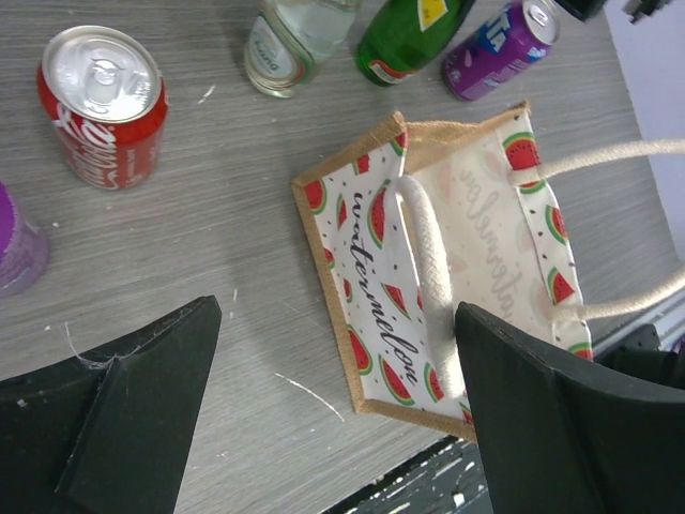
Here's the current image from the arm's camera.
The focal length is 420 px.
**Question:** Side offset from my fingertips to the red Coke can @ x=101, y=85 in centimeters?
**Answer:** 12.5 cm left

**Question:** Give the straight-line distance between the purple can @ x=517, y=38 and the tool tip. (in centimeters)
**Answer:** 37.8 cm

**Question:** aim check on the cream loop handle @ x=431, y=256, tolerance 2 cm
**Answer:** no

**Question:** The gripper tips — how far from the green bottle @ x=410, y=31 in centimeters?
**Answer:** 31.0 cm

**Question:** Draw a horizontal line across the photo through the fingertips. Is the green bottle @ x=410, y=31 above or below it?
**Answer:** above

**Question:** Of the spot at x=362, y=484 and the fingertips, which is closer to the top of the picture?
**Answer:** the fingertips

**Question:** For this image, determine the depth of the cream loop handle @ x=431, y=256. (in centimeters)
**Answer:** 14.2 cm

